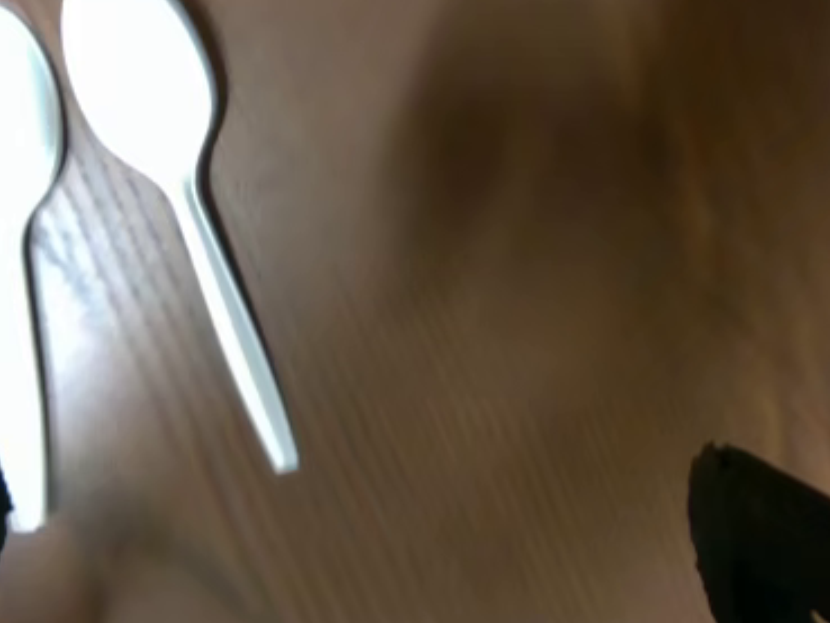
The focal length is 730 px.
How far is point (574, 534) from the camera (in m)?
0.25
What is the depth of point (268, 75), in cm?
22.1
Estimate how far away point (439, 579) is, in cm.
25.6
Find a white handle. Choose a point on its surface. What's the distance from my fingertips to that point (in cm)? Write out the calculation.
Where the fingertips would meet: at (331, 487), depth ≈ 9.5 cm
White handle: at (246, 354), depth ≈ 23.8 cm
Ahead = object depth − fingertip depth = 23.8 − 9.5 = 14.3 cm
Right of the fingertips ≈ -2.9 cm
Down from the fingertips ≈ 0.7 cm
Distance = √(ahead² + right² + down²) = √(14.3² + (-2.9)² + 0.7²) = 14.6 cm
